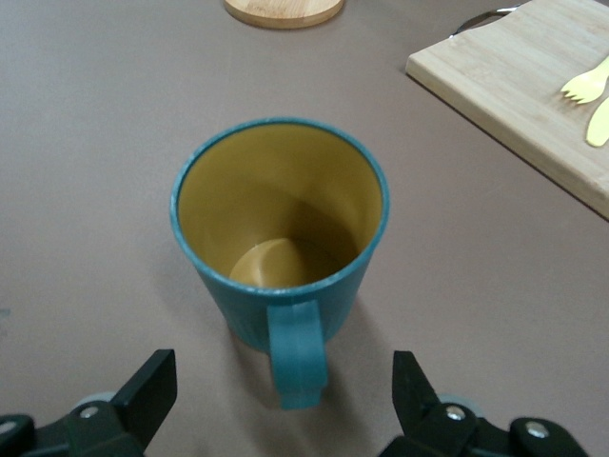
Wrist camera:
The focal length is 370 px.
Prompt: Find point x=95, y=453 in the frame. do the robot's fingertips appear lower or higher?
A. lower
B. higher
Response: B.

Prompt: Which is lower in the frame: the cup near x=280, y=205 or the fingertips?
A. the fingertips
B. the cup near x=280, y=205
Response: A.

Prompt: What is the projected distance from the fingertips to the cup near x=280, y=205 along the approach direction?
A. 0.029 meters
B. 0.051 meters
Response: B.

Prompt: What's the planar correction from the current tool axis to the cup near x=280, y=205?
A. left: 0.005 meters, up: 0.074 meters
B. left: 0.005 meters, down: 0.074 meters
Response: A.

